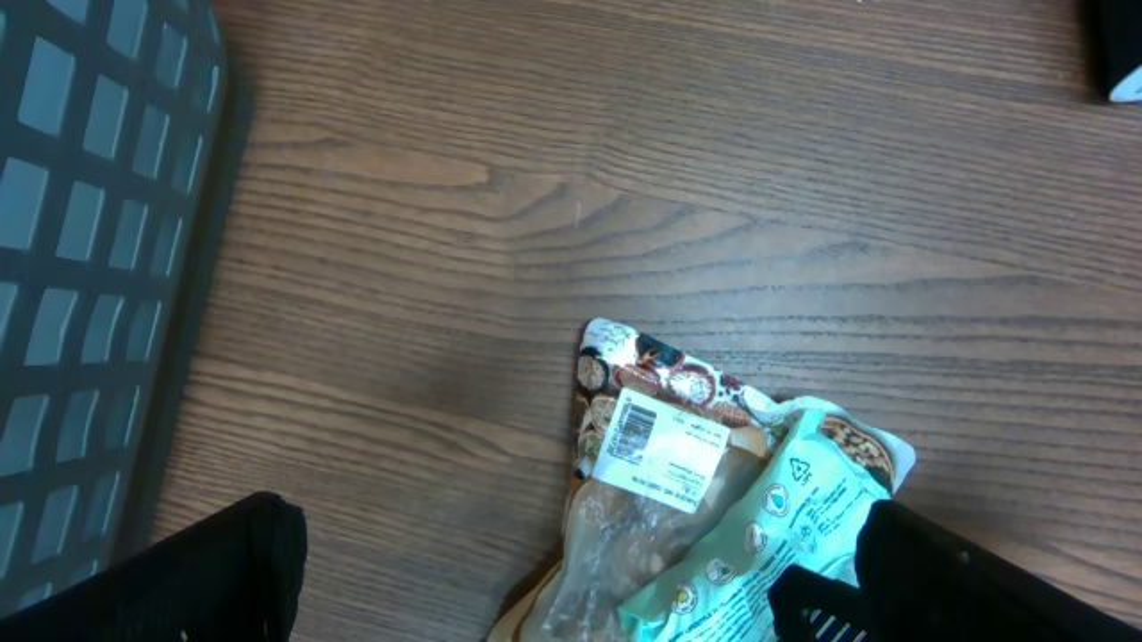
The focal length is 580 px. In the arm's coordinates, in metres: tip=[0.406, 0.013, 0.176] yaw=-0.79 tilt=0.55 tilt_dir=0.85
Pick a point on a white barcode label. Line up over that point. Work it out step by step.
White barcode label: pixel (664, 444)
Where the gripper would land: (585, 436)
Error right in the image ~ 0.033 m
Error up in the image ~ -0.003 m
Image right, in the arm's axes = (cos(yaw), sin(yaw)) = (cos(-0.79), sin(-0.79)) = (0.704, -0.710)
Image up, in the arm's axes = (-sin(yaw), cos(yaw)) = (0.710, 0.704)
Move = error right * image right + error up * image up = 0.033 * (0.704, -0.710) + (-0.003) * (0.710, 0.704) = (0.021, -0.026) m
New position = tip + move = (0.406, 0.013) + (0.021, -0.026) = (0.427, -0.013) m
Distance to move = sqrt(0.021**2 + (-0.026)**2) = 0.033 m
Lined up to begin with (within 0.02 m)? 0.033 >= 0.02, so no
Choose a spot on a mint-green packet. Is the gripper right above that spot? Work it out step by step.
Mint-green packet: pixel (791, 525)
Where the gripper would land: (585, 436)
Error right in the image ~ 0.081 m
Error up in the image ~ -0.031 m
Image right, in the arm's axes = (cos(yaw), sin(yaw)) = (cos(-0.79), sin(-0.79)) = (0.704, -0.710)
Image up, in the arm's axes = (-sin(yaw), cos(yaw)) = (0.710, 0.704)
Move = error right * image right + error up * image up = 0.081 * (0.704, -0.710) + (-0.031) * (0.710, 0.704) = (0.035, -0.079) m
New position = tip + move = (0.406, 0.013) + (0.035, -0.079) = (0.441, -0.066) m
Distance to move = sqrt(0.035**2 + (-0.079)**2) = 0.086 m
Lined up (within 0.02 m)? 0.086 >= 0.02, so no
